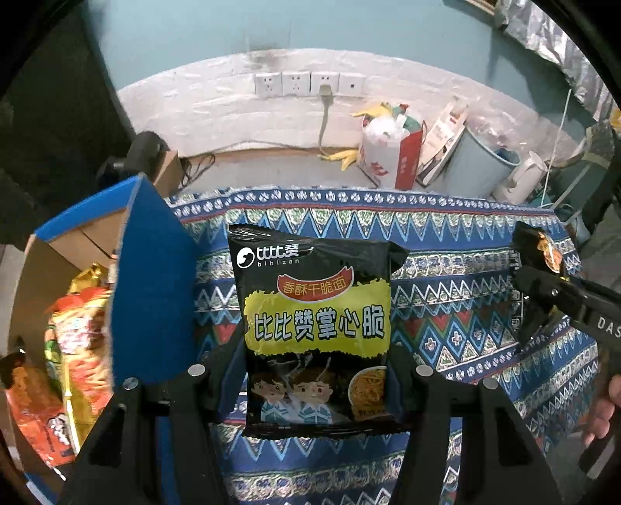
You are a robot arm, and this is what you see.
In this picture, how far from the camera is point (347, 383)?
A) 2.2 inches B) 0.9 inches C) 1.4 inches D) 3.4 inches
D)

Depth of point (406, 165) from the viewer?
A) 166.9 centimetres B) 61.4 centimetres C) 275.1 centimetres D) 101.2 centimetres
B)

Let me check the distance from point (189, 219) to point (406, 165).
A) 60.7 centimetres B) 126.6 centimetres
A)

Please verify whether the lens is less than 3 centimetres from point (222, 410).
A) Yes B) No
B)

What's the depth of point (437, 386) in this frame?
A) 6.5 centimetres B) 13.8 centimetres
A)

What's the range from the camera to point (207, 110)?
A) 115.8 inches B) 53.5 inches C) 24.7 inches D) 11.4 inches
C)

